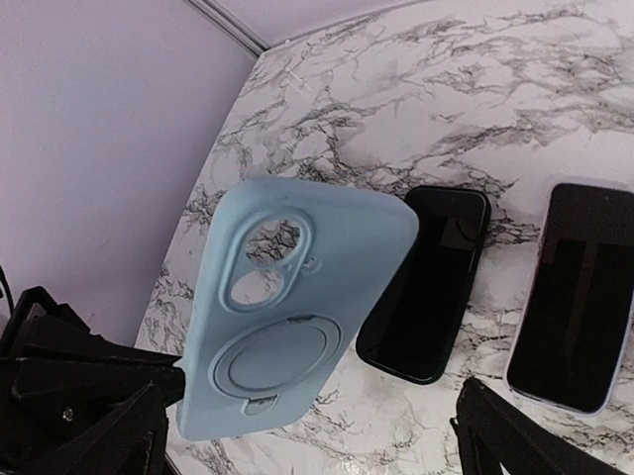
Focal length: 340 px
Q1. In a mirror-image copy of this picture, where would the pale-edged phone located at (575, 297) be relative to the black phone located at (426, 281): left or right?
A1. left

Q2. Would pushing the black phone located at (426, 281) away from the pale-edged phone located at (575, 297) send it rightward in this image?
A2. no

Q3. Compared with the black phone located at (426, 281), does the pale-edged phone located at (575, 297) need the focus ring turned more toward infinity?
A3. no

